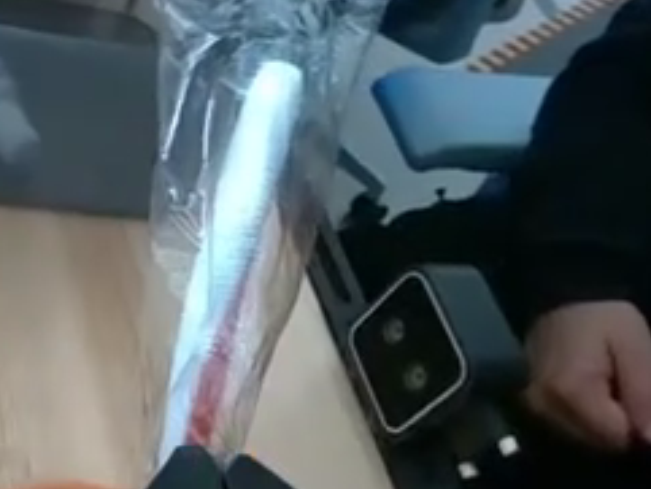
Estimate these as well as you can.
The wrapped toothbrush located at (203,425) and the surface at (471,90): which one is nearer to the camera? the wrapped toothbrush located at (203,425)
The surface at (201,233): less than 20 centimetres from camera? yes
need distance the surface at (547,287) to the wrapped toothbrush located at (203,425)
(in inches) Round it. 19 inches
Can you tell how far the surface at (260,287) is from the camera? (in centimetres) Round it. 11 centimetres
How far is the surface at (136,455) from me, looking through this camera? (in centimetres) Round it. 27 centimetres
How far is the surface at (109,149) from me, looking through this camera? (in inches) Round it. 11 inches
